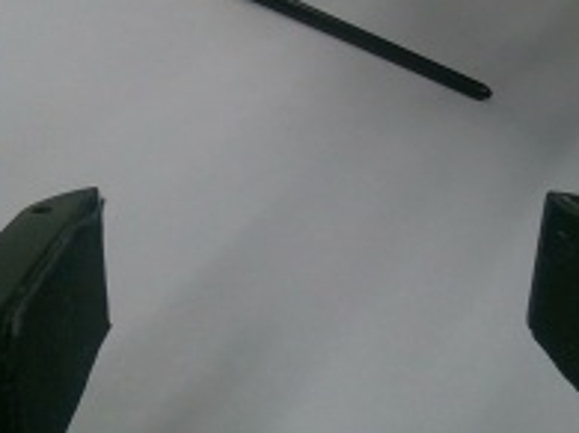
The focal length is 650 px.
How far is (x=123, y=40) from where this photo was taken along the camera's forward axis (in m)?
0.22

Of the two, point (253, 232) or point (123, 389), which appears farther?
point (253, 232)

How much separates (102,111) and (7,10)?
5.4 cm

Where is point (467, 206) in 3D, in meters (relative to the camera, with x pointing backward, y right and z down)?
(-0.220, 0.059, -0.003)

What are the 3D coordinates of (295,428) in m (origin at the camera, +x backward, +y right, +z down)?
(-0.162, 0.001, 0.054)

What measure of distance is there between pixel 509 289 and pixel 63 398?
0.510 ft

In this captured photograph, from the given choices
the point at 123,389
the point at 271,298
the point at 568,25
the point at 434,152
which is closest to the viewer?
the point at 123,389

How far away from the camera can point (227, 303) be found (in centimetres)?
17.6

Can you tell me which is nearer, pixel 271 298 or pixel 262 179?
pixel 271 298

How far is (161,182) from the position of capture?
19.3 cm

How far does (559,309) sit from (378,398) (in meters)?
0.08

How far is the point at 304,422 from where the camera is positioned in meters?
0.16

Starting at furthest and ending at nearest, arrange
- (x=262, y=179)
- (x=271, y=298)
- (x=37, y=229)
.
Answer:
(x=262, y=179)
(x=271, y=298)
(x=37, y=229)

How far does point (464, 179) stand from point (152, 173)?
10.7 centimetres

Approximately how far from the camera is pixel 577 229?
0.313 feet

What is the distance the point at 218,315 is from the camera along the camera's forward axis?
0.17m

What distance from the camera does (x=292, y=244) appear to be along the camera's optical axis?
0.633 ft

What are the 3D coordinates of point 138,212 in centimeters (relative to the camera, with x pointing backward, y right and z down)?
(-18.5, -4.4, -0.1)

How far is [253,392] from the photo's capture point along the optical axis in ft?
0.54

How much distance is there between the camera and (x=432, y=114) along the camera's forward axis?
0.790 ft

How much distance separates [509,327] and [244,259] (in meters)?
0.08

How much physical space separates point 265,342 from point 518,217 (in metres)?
0.10

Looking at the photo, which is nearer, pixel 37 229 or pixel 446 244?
pixel 37 229
